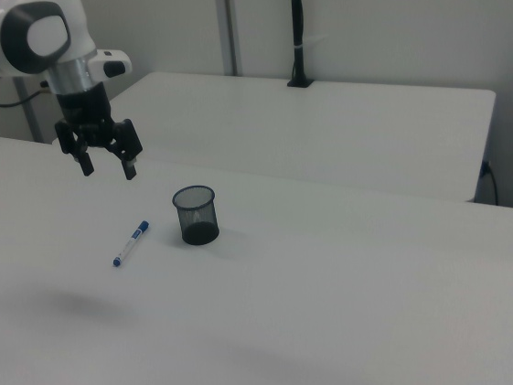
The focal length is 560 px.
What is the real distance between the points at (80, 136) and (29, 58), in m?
0.202
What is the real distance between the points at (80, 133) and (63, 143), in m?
0.059
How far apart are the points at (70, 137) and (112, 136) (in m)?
0.090
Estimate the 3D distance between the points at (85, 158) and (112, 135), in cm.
8.7
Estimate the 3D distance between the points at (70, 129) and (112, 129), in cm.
8.8
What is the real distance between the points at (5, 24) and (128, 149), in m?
0.265
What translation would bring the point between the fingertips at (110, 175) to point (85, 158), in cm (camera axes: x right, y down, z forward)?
-4.4, -2.9, 0.5
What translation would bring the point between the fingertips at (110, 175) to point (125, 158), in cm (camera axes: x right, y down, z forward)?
3.7, -2.4, -5.6
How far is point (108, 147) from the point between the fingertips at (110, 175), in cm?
7.5
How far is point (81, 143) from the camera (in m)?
0.921
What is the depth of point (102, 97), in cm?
87.3
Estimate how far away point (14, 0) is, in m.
0.725
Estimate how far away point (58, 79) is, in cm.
82.5
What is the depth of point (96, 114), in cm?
86.8
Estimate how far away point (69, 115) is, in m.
0.868
